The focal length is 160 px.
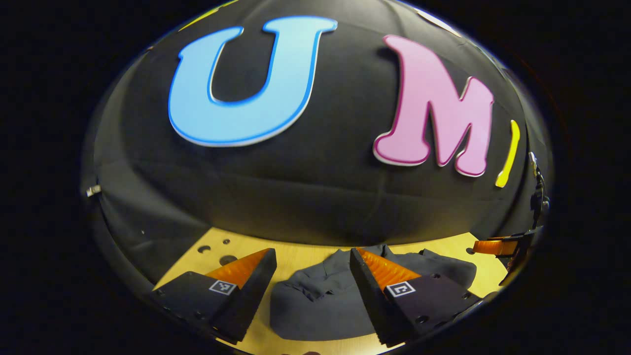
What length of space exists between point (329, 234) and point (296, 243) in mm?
132

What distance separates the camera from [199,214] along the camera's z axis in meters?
0.369

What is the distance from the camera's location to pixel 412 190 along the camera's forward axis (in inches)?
11.17

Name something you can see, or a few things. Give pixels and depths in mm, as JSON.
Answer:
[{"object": "light wooden table", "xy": [296, 254], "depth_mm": 405}, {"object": "dark grey garment", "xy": [321, 300], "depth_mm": 248}]

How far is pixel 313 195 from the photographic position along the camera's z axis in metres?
0.297

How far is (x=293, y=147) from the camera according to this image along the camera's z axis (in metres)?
0.243

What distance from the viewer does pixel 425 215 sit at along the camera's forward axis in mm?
333

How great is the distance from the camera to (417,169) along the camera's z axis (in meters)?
0.256

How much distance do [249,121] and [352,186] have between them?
21.8 cm

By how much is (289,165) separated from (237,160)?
0.095 meters

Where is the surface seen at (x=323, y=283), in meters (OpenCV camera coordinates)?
(0.019, 0.274, 0.300)

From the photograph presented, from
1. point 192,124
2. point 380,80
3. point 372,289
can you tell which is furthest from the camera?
point 192,124

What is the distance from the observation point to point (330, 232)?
372 millimetres

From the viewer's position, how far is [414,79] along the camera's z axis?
172mm

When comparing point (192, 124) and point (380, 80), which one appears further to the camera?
point (192, 124)

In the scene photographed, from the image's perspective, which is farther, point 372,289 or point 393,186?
point 393,186

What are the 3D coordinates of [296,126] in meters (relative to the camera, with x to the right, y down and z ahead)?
(-0.028, -0.092, 0.225)

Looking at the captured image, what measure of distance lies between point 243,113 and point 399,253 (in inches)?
22.33
